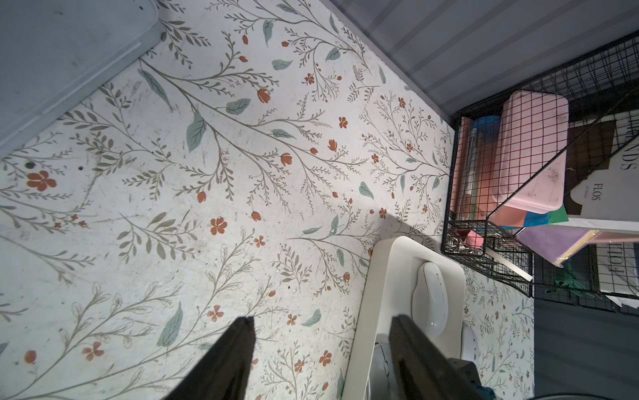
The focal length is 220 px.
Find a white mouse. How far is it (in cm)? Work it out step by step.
Pixel: (429, 295)
Edge pixels: (412, 300), (447, 300)
Size in pixels = 447 - 412 = 35 px
Real size ≈ 5.8 cm
Distance = focal length * real size / size in pixels = 220 * 5.8 / 35 = 36.5 cm
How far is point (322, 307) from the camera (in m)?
0.281
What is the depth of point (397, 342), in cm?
8.7
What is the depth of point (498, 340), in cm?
49.4
